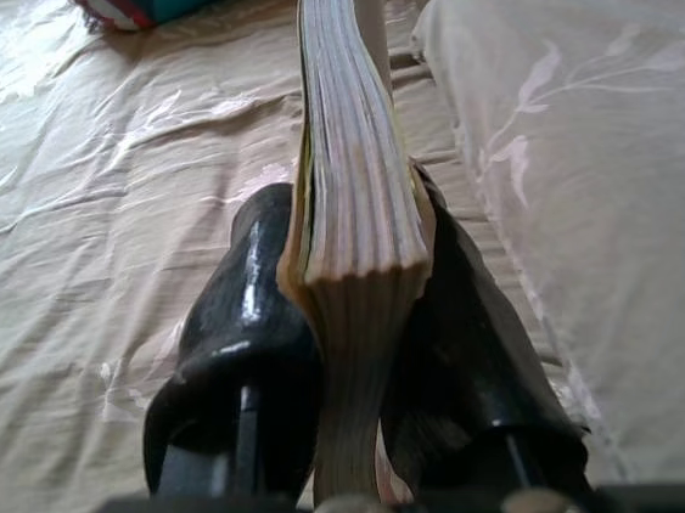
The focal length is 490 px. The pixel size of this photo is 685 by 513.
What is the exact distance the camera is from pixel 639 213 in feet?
1.000

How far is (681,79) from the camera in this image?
0.348 meters

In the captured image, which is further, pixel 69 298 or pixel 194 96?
pixel 194 96

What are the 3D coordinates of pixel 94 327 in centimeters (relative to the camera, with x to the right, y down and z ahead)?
(-25.0, 7.2, 47.4)

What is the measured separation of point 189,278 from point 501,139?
12.65 inches

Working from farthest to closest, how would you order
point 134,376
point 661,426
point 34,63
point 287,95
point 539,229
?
point 34,63 → point 287,95 → point 134,376 → point 539,229 → point 661,426

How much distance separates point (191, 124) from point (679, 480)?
60.7cm

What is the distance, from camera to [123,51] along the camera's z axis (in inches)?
30.51

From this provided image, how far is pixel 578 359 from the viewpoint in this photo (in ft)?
1.017

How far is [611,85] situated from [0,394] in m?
0.597

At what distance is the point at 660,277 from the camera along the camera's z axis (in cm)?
28.0

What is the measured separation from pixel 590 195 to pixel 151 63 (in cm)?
66.9

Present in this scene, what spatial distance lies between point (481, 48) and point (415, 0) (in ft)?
0.878

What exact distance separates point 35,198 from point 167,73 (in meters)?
0.261

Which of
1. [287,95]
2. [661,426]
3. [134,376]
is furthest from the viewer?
[287,95]

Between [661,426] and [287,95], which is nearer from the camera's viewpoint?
[661,426]

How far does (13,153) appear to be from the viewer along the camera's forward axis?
683mm

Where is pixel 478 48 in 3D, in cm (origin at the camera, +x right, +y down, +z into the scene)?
(12.5, -19.3, 45.3)

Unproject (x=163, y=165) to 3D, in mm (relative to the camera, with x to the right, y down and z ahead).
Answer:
(-225, -113, 601)

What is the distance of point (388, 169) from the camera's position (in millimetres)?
66

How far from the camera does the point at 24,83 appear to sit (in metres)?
0.787

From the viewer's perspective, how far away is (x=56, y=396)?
0.436 meters
